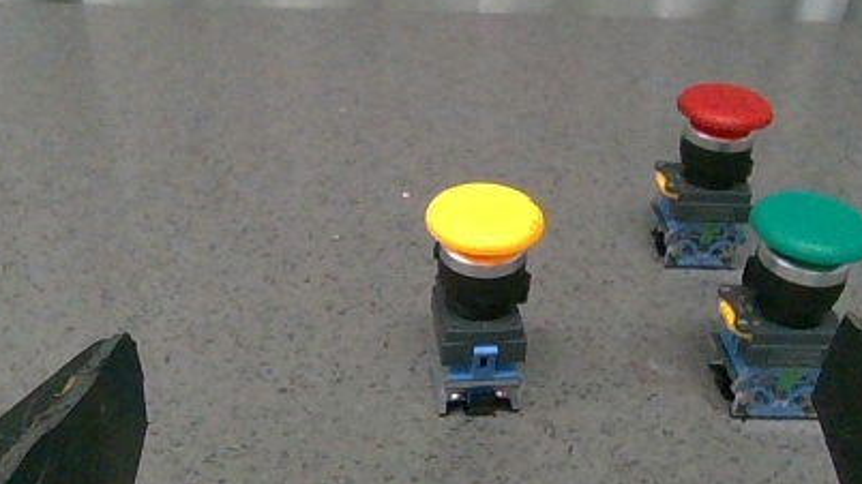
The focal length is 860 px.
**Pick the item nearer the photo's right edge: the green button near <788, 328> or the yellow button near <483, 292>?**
the green button

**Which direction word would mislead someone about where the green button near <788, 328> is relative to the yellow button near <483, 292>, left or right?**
left

